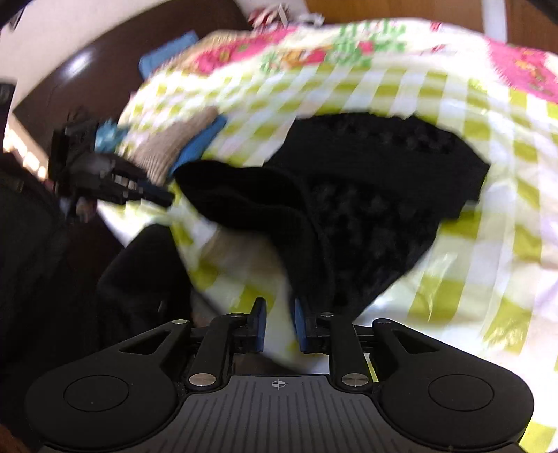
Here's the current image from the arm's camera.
<question>Note to self: check how much farther point (x=220, y=93) is from the camera than point (x=393, y=53). (in cm) Digits only.</question>
<answer>29.3</answer>
<question>Okay, how far behind point (x=346, y=351) does point (x=107, y=74) sit, in cm? Digits only.</question>
<answer>83.8</answer>
<question>Please determine how far apart point (x=346, y=351) and point (x=156, y=175) are. (in cm) Digits only.</question>
<answer>59.2</answer>
<question>At what distance from the camera does point (x=334, y=215) appear, in cm? Digits only.</question>
<answer>36.5</answer>
<question>What's the distance from my viewpoint to point (x=156, y=175), in cm? Digits only.</question>
<answer>54.2</answer>
